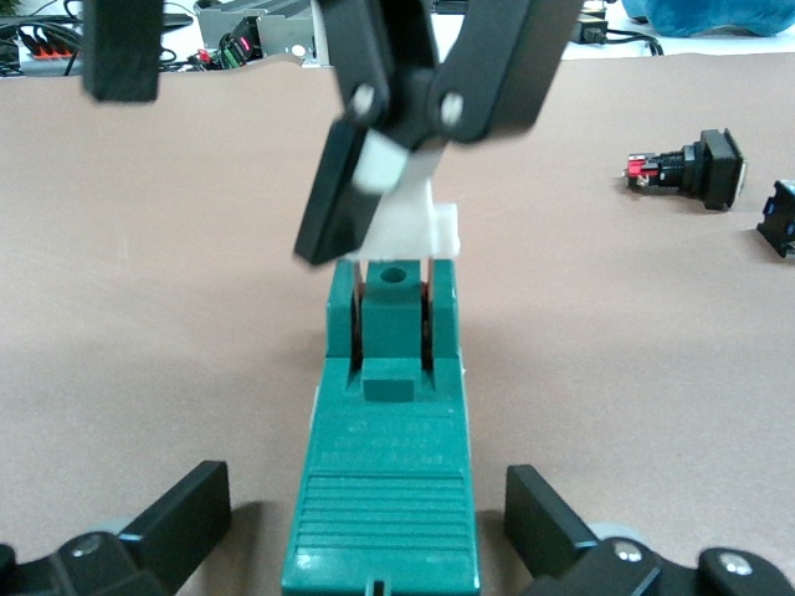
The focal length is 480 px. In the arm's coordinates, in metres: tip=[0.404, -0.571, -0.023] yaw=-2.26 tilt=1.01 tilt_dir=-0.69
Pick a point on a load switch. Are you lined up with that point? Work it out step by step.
Load switch: pixel (386, 472)
Spot straight below the gripper: (371, 485)
Error right in the image ≈ 0.007 m
Error up in the image ≈ -0.024 m, ignoring height (the point only appears above the landing spot because of the viewpoint)
Image right, in the arm's axes = (cos(yaw), sin(yaw)) = (cos(-2.26), sin(-2.26)) = (-0.636, -0.772)
Image up, in the arm's axes = (-sin(yaw), cos(yaw)) = (0.772, -0.636)
Move = error right × image right + error up × image up = 0.007 × (-0.636, -0.772) + (-0.024) × (0.772, -0.636) = (-0.023, 0.010) m
Target = tip + move = (0.404, -0.571) + (-0.023, 0.010) = (0.381, -0.561) m
Length of the move = √((-0.023)² + 0.010²) = 0.025 m
Lined up (within 0.02 m)? 0.025 ≥ 0.02, so no
